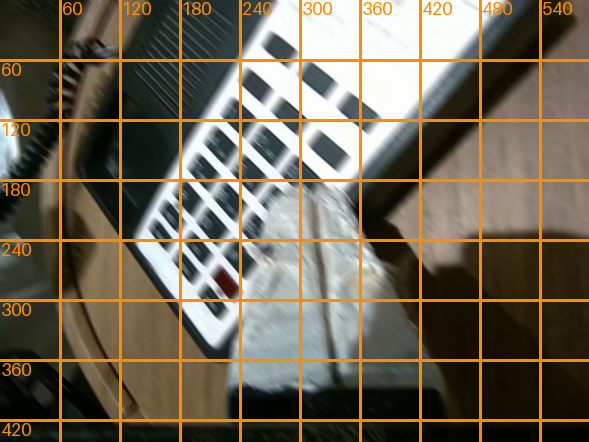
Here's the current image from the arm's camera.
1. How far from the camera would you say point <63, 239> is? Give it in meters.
Point <63, 239> sits about 0.285 m away.
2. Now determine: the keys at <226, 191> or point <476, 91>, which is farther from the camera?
Farther: the keys at <226, 191>
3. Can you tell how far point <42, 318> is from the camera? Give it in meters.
The depth is 0.481 m.
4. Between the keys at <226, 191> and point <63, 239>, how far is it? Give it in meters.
About 0.178 m, straight-line.
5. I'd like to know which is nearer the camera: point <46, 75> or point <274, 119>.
Point <274, 119>.
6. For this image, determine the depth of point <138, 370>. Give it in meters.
About 0.246 m.
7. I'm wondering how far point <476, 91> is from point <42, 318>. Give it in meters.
It's about 0.538 m.
